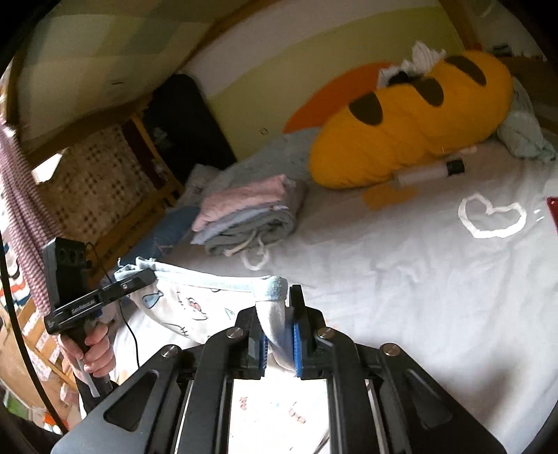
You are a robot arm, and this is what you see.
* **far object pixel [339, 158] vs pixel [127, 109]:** Pixel [127, 109]
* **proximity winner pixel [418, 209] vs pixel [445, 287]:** Pixel [445, 287]
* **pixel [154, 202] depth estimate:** 119.7 cm
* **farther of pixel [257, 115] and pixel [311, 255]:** Pixel [257, 115]
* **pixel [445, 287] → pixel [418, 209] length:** 18.2 cm
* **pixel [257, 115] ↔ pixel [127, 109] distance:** 91.8 cm
